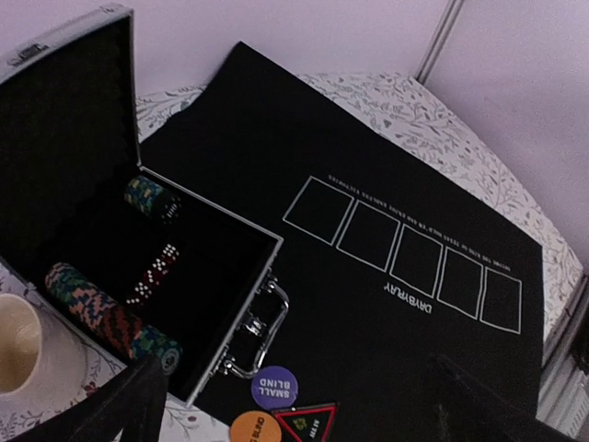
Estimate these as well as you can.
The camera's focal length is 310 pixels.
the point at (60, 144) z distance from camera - 22.1 centimeters.
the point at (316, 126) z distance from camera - 53.5 centimeters.
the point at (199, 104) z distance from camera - 50.7 centimeters.
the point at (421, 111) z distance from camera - 67.3 centimeters.
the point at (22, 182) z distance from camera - 19.7 centimeters.
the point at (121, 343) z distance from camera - 23.6 centimeters.
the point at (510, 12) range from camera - 52.0 centimeters.
